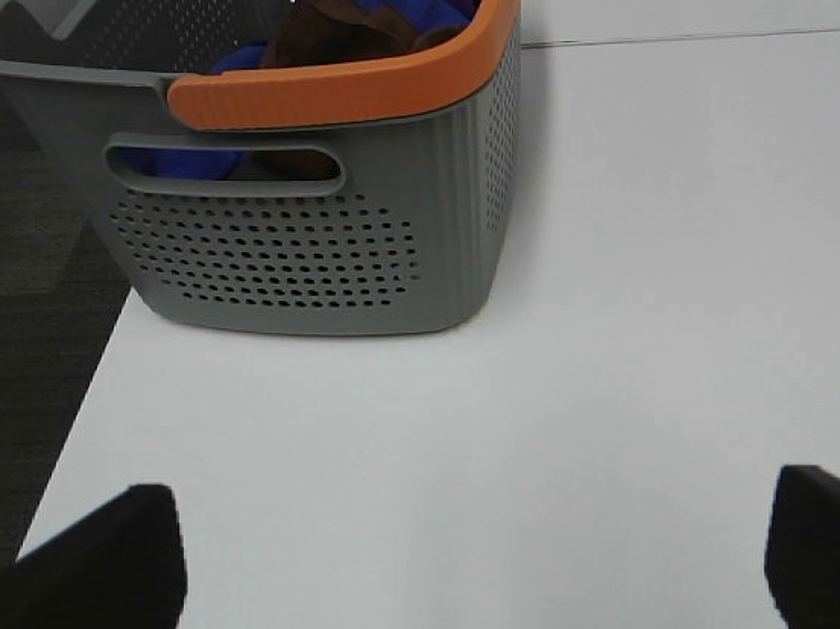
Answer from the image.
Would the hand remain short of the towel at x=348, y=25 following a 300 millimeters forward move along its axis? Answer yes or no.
yes
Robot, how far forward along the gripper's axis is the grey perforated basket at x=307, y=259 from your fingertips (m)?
0.31 meters
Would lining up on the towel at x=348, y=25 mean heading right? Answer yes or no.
no
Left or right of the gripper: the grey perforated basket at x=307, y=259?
left
